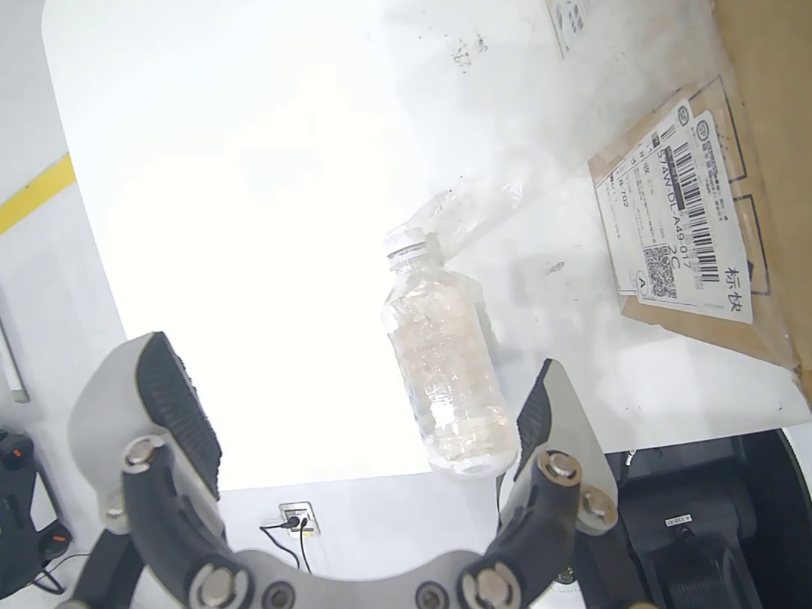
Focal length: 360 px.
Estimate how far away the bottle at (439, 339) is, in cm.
25.5
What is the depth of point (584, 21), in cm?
17.7
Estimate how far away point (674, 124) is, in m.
0.130
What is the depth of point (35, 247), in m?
1.283
